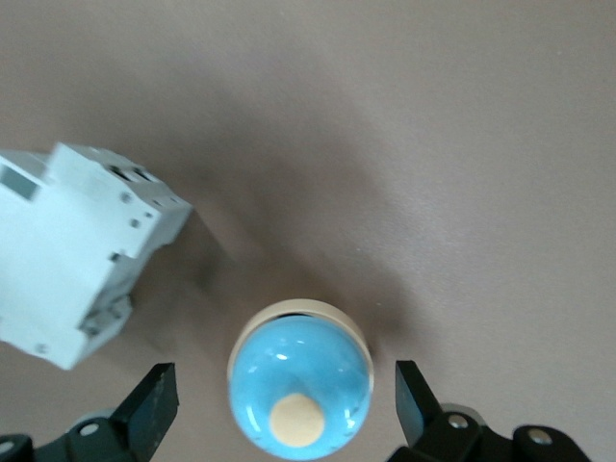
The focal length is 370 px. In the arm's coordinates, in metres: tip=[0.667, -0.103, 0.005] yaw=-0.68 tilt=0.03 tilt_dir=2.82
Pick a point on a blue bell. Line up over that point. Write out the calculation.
Blue bell: pixel (299, 387)
Going straight down, the gripper lands at: (285, 368)
Gap right in the image ≈ 0.007 m
Gap up in the image ≈ 0.006 m, ignoring height (the point only appears below the landing spot because of the viewpoint)
Image right, in the arm's axes = (cos(yaw), sin(yaw)) = (cos(-0.68), sin(-0.68)) = (0.778, -0.629)
Image up, in the arm's axes = (-sin(yaw), cos(yaw)) = (0.629, 0.778)
Move = gap right × image right + gap up × image up = 0.007 × (0.778, -0.629) + 0.006 × (0.629, 0.778) = (0.009, 0.000) m
Goal = tip + move = (0.667, -0.103) + (0.009, 0.000) = (0.676, -0.103) m
Distance to move = √(0.009² + 0.000²) = 0.009 m
Lined up before moving (within 0.02 m)? 0.009 < 0.02, so yes
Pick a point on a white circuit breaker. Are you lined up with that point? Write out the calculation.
White circuit breaker: pixel (72, 256)
Going straight down, the gripper lands at: (285, 368)
Gap right in the image ≈ -0.074 m
Gap up in the image ≈ 0.055 m
Image right, in the arm's axes = (cos(yaw), sin(yaw)) = (cos(-0.68), sin(-0.68)) = (0.778, -0.629)
Image up, in the arm's axes = (-sin(yaw), cos(yaw)) = (0.629, 0.778)
Move = gap right × image right + gap up × image up = -0.074 × (0.778, -0.629) + 0.055 × (0.629, 0.778) = (-0.023, 0.089) m
Goal = tip + move = (0.667, -0.103) + (-0.023, 0.089) = (0.644, -0.014) m
Distance to move = √((-0.023)² + 0.089²) = 0.092 m
Lined up (within 0.02 m)? 0.092 ≥ 0.02, so no
